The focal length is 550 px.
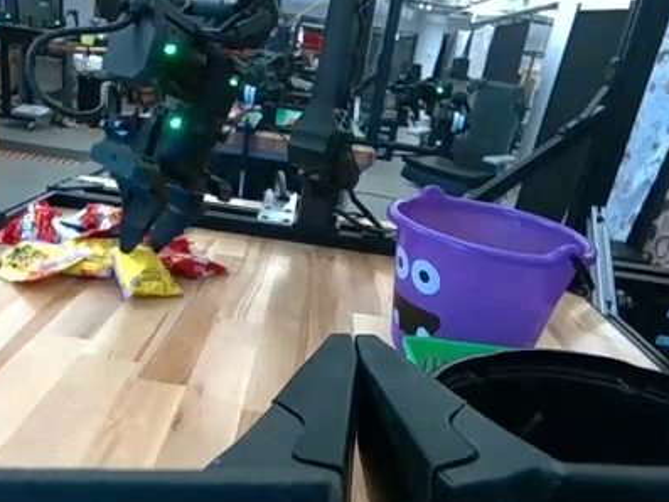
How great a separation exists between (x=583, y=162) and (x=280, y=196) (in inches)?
17.63

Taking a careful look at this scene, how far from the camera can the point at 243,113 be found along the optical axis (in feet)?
6.13

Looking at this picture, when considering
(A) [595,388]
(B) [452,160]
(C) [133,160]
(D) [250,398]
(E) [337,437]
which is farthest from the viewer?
(B) [452,160]

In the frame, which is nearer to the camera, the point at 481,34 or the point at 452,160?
the point at 452,160

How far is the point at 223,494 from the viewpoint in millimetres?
34

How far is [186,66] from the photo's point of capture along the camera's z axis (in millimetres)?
480

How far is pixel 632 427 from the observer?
238 mm

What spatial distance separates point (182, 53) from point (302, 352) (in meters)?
0.28

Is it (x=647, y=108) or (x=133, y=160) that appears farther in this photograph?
(x=647, y=108)

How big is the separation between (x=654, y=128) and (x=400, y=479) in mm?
3950

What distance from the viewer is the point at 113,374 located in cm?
40.1

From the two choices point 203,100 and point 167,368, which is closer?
point 167,368

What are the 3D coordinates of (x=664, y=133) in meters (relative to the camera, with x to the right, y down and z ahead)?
(1.951, -0.691, 3.326)

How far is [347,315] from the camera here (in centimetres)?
56.7

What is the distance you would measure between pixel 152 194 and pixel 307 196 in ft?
0.95

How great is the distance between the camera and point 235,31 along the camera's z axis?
19.69 inches

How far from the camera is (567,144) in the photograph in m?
0.74

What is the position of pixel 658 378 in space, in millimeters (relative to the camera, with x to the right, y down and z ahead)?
(137, 54, 235)

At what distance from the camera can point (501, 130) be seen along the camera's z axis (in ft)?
6.07

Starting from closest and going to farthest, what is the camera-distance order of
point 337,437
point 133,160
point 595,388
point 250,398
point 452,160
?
1. point 337,437
2. point 595,388
3. point 250,398
4. point 133,160
5. point 452,160

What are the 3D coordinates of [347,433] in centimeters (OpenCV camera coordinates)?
(0.2, 2.3, 6.7)

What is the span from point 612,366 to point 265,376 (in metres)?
0.27

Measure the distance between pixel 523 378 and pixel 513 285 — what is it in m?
0.17
